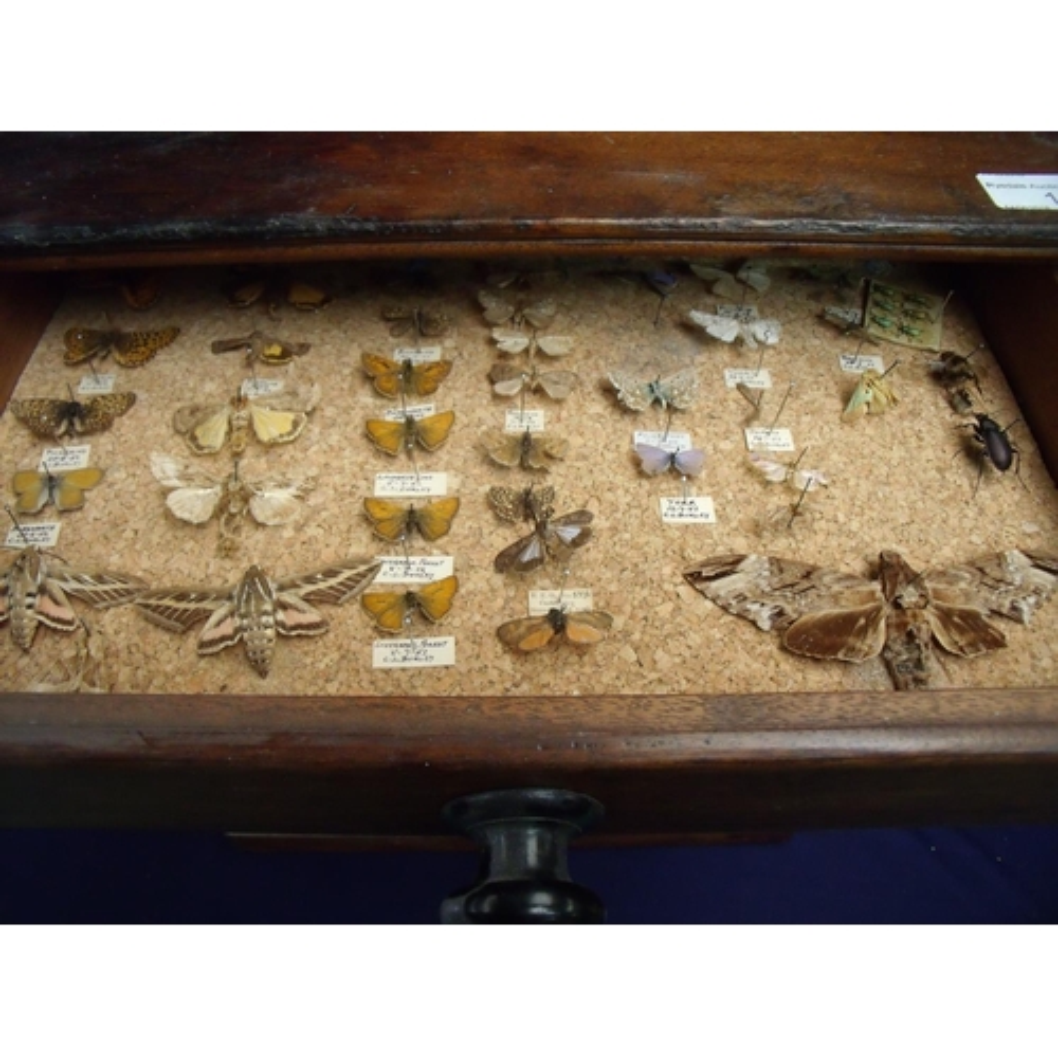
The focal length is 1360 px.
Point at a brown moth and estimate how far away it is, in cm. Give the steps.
Position in the image: (259, 608)
Edges: (147, 618), (373, 578)
Apparent span = √((373 - 147)² + (618 - 578)²) = 230 px
Actual span ≈ 6.9 cm
Distance from the camera = focal length · actual span / apparent span = 1360 · 6.9 / 230 = 40.8 cm
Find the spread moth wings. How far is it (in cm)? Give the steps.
Position in the image: (70, 413)
Edges: (15, 417), (134, 403)
Apparent span = √((134 - 15)² + (417 - 403)²) = 120 px
Actual span ≈ 4.1 cm
Distance from the camera = focal length · actual span / apparent span = 1360 · 4.1 / 120 = 46.5 cm
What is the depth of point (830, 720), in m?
0.35
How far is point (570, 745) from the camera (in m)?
0.34
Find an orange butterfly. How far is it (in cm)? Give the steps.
Position in the image: (553, 627)
Edges: (496, 633), (612, 623)
Apparent span = √((612 - 496)² + (633 - 623)²) = 116 px
Actual span ≈ 3.4 cm
Distance from the camera = focal length · actual span / apparent span = 1360 · 3.4 / 116 = 39.9 cm
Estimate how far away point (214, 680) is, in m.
0.40
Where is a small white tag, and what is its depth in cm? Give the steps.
Position in the image: (413, 652)
Edges: (371, 654), (453, 650)
Apparent span = √((453 - 371)² + (654 - 650)²) = 82 px
Actual span ≈ 2.4 cm
Distance from the camera = focal length · actual span / apparent span = 1360 · 2.4 / 82 = 39.8 cm
